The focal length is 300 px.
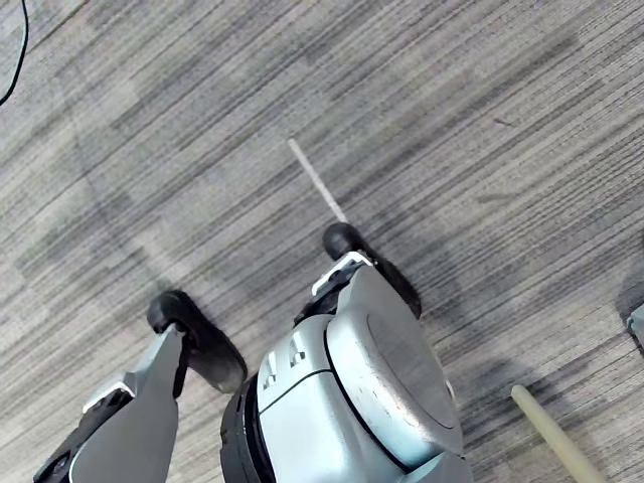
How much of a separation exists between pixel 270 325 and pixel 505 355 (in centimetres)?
46.2

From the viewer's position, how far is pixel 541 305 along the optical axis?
0.57 metres

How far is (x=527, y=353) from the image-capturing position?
586mm

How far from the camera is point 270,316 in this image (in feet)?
1.96

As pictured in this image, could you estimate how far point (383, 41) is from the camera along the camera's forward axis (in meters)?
0.53

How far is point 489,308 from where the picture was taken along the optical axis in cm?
57.9

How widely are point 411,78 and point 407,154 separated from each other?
127 mm

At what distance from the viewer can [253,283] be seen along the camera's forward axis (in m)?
0.59

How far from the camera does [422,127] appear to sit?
541 millimetres

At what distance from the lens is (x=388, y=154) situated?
550 millimetres

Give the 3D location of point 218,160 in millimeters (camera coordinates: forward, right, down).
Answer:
(571, -211, -165)

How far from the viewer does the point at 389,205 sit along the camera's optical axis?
0.56 meters

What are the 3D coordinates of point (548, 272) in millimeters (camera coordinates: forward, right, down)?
(566, 406, 44)

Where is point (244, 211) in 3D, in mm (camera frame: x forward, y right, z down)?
(580, -166, -70)
